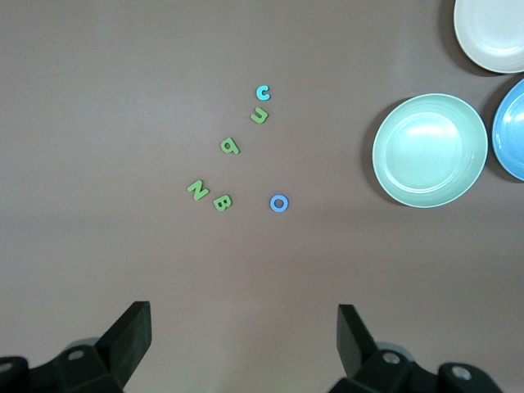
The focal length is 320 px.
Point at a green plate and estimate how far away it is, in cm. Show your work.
Location: (430, 146)
Endpoints: (376, 177), (483, 123)
Apparent span = sqrt((483 - 376)^2 + (177 - 123)^2) = 120 px
Physical span ≈ 19.9 cm
Depth = focal length * physical span / apparent span = 320 * 19.9 / 120 = 53.1 cm
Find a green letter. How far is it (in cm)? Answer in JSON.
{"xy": [195, 187], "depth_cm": 60.4}
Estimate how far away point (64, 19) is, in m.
0.556
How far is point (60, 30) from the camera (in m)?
0.560
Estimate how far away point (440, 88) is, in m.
0.555
